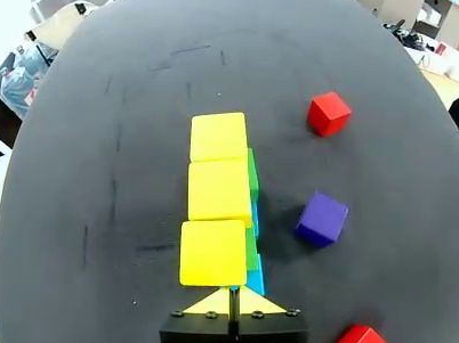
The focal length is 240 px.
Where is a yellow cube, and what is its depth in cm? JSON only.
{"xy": [211, 244], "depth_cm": 10.7}
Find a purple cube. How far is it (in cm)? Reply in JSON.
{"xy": [320, 226], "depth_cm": 16.8}
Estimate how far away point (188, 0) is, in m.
0.369
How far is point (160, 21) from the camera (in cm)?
33.9
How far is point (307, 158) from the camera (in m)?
0.222
